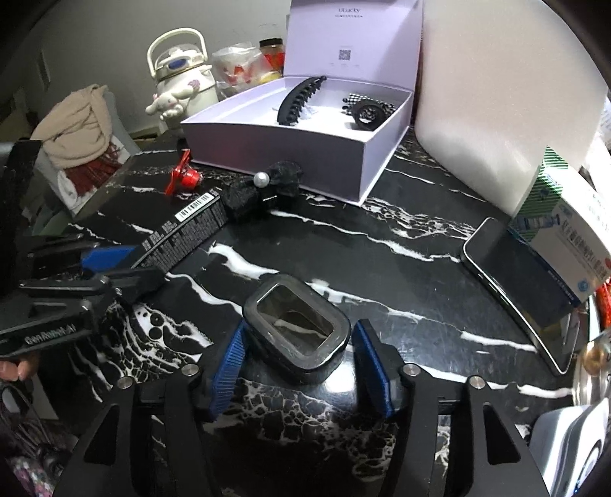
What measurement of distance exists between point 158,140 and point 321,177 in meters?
0.386

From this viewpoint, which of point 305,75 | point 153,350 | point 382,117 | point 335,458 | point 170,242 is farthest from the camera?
point 305,75

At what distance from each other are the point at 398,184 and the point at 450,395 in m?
0.190

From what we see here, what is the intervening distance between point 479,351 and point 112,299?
229mm

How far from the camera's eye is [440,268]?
0.146 meters

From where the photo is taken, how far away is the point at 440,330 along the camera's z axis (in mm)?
121

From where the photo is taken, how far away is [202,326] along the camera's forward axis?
13.6 centimetres

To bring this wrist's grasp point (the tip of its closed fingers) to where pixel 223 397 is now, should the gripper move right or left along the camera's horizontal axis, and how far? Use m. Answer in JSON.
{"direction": "left", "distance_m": 0.030}

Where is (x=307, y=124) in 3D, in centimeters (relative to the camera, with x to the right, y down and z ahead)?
(1.0, -19.0, 29.0)

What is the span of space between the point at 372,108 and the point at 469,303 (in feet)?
0.824

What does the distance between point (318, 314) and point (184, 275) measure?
115mm

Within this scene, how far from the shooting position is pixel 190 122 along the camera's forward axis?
0.692ft

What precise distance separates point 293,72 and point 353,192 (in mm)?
303

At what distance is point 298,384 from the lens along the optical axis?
11.2 centimetres

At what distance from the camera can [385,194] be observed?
19.5 cm

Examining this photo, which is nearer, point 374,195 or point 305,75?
point 374,195

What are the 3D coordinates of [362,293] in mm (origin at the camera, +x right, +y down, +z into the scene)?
(38, 20, 141)

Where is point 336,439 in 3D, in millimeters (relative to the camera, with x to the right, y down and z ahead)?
(18, 90, 93)

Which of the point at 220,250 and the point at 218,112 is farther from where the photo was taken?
the point at 218,112

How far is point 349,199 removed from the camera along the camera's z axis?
0.187 metres

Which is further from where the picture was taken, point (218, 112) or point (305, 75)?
point (305, 75)

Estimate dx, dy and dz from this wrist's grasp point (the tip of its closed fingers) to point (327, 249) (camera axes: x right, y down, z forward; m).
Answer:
(0.017, -0.045, 0.034)

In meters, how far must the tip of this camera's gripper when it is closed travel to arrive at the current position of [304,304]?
0.034

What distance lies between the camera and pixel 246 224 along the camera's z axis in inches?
7.29

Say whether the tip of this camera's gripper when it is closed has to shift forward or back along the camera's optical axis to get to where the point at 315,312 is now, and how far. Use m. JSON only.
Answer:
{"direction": "back", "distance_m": 0.031}

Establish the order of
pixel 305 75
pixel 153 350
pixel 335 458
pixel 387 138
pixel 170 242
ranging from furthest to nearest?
pixel 305 75 → pixel 387 138 → pixel 170 242 → pixel 153 350 → pixel 335 458

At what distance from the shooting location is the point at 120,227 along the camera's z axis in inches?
8.15
